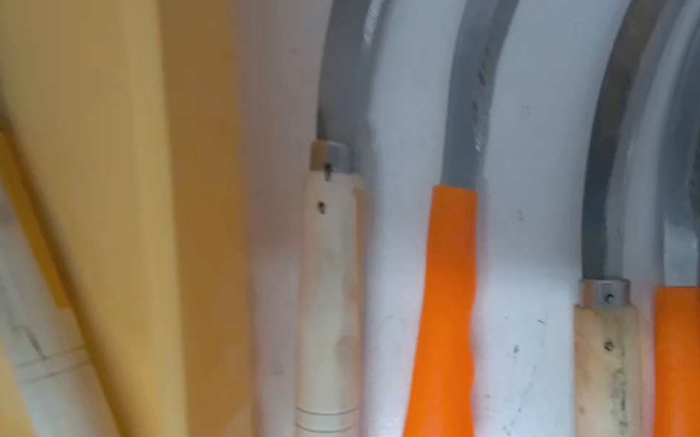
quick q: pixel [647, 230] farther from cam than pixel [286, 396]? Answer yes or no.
no
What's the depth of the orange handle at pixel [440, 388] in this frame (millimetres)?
161 mm
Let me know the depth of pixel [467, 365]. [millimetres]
163 mm
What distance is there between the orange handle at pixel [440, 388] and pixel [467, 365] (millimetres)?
12 mm
